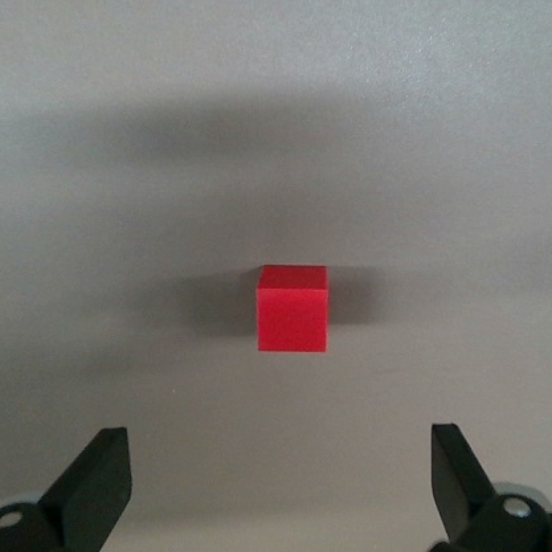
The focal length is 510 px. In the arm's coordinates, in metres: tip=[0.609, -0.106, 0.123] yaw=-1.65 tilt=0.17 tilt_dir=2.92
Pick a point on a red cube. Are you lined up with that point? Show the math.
Red cube: pixel (290, 291)
Going straight down, the gripper lands at: (296, 313)
Error right in the picture ≈ -0.002 m
Error up in the picture ≈ 0.012 m
Picture right, in the arm's axes = (cos(yaw), sin(yaw)) = (cos(-1.65), sin(-1.65)) = (-0.079, -0.997)
Picture up, in the arm's axes = (-sin(yaw), cos(yaw)) = (0.997, -0.079)
Move = error right × picture right + error up × picture up = -0.002 × (-0.079, -0.997) + 0.012 × (0.997, -0.079) = (0.012, 0.001) m
New position = tip + move = (0.609, -0.106) + (0.012, 0.001) = (0.621, -0.105) m
Distance to move = √(0.012² + 0.001²) = 0.012 m
Lined up (within 0.02 m)? 0.012 < 0.02, so yes
